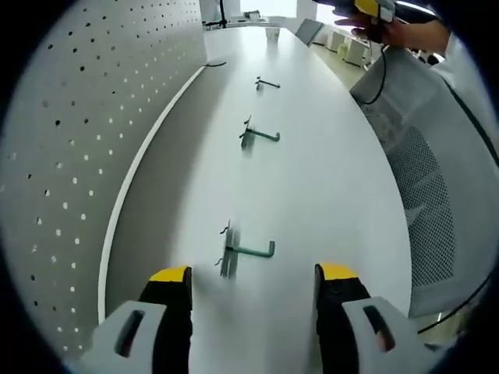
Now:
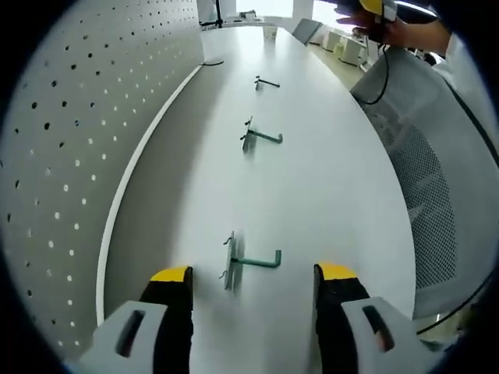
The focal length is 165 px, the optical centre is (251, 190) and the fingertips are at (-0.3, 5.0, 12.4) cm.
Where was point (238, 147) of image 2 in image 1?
[237, 145]
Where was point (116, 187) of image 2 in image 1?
[121, 182]
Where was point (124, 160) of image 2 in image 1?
[130, 156]
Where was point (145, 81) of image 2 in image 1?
[150, 81]
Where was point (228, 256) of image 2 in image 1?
[223, 245]
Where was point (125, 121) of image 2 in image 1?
[131, 119]
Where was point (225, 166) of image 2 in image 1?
[224, 162]
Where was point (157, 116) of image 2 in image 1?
[161, 116]
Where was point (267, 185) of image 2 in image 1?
[263, 181]
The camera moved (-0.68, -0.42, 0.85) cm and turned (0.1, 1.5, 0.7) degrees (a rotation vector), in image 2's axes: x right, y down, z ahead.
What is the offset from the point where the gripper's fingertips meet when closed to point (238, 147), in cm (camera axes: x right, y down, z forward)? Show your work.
In image 1: (237, 145)
Lens distortion: small
Corrected for the turn = (237, 145) rotated by (-0.1, -1.5, -0.7) degrees = (232, 145)
Shift in x = 232 − 238 = -6 px, too small to triangulate
Depth by eye ≈ 17.9 cm
Right of the camera = (x − centre x) × depth / focal length = (238 − 251) × 17.9 / 165 = -1.4 cm
Down from the camera = (y − centre y) × depth / focal length = (147 − 190) × 17.9 / 165 = -4.7 cm
From the fingertips = (right, down, depth) − fingertips = (-1.4, -4.7, 17.9) − (-0.3, 5.0, 12.4) = (-1.1, -9.7, 5.5) cm
Would the fingertips close on that exact spot? no
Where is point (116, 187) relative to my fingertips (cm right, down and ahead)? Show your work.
In image 1: (121, 182)
Lens distortion: too large to triangulate
Depth by eye ≈ 14.3 cm
Right of the camera ≈ -15.6 cm
Down from the camera ≈ -0.3 cm
From the fingertips = (right, down, depth) − fingertips = (-15.6, -0.3, 14.3) − (-0.3, 5.0, 12.4) = (-15.3, -5.3, 1.9) cm
Would the fingertips close on that exact spot? no
